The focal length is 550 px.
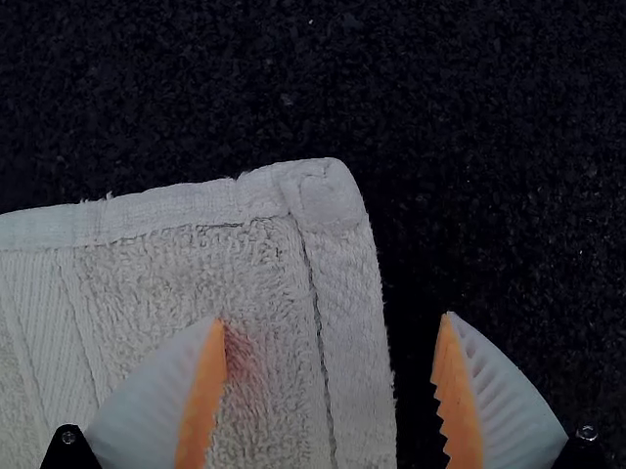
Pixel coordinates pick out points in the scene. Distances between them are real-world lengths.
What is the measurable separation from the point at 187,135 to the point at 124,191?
0.061ft

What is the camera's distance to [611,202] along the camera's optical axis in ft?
0.348

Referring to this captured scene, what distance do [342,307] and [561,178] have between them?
0.055m

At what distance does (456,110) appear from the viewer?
105mm

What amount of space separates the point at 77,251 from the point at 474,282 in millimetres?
88

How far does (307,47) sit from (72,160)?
0.058 m

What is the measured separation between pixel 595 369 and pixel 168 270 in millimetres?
102

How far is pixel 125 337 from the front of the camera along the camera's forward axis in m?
0.115

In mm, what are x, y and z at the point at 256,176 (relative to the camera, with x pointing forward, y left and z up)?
(108, 13, 14)

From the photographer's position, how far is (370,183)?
10.8cm

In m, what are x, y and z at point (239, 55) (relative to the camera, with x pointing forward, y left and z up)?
(0.105, 0.017, 0.039)

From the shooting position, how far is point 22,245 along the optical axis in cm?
11.2

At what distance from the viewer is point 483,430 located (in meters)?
0.103

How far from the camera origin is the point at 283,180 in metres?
0.107

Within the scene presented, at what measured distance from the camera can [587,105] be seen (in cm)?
10.3

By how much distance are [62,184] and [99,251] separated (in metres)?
0.018

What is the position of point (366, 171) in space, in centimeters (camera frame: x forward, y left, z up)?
(10.7, -0.9, 1.5)

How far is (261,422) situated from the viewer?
0.115 metres
